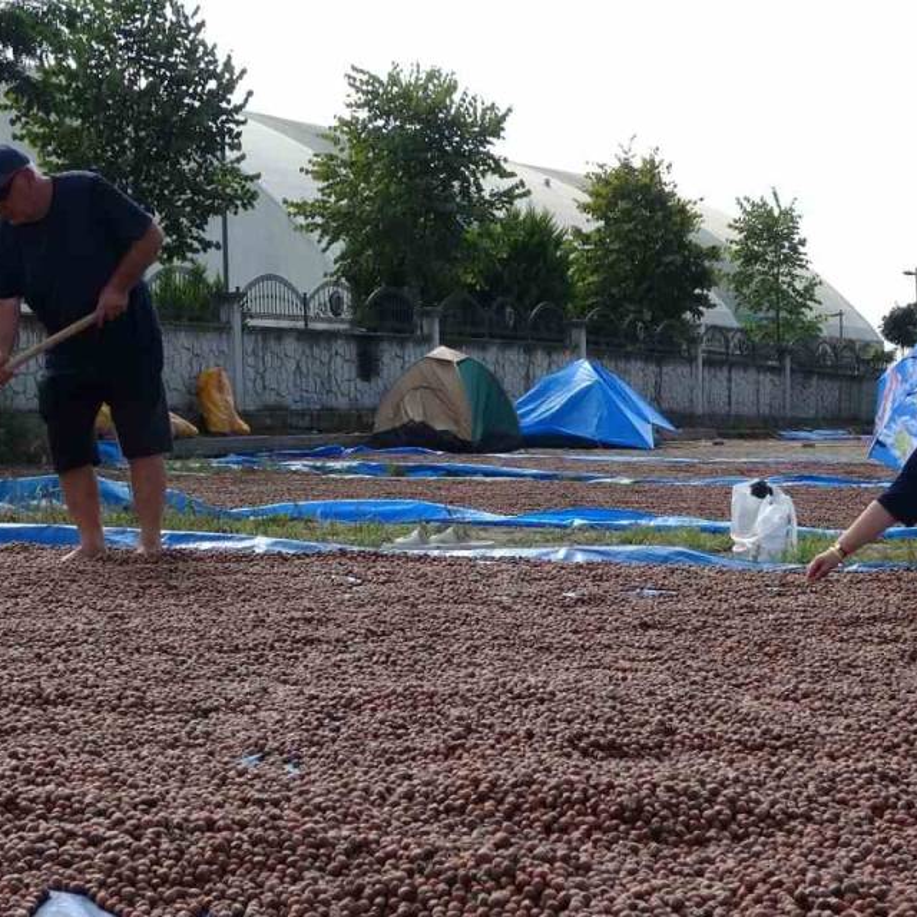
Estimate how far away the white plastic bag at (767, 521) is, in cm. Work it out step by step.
Opposite edges: (763, 479), (763, 563)
True span ~ 29.6 cm
Span in pixels = 563 - 479 = 84 px
Focal length ~ 1610 px
Depth = focal length * true span / span in pixels = 1610 * 29.6 / 84 = 567.3 cm
